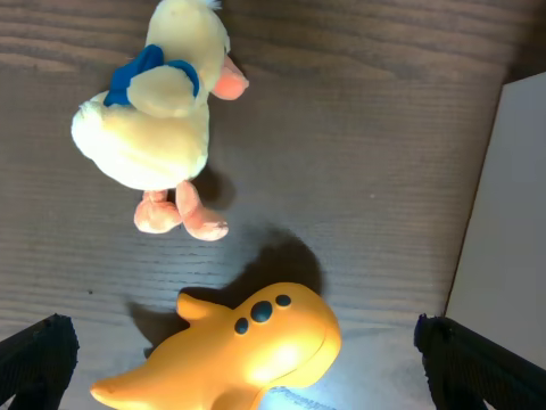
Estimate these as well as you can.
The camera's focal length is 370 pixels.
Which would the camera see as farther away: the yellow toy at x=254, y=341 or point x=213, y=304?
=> point x=213, y=304
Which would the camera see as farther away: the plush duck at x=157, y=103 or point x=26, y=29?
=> point x=26, y=29
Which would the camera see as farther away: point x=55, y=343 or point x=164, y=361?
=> point x=164, y=361
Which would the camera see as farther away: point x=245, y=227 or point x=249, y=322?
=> point x=245, y=227
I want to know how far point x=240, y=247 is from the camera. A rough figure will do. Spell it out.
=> twenty-seven centimetres
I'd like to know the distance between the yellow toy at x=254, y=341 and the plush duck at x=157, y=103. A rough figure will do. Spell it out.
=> fourteen centimetres
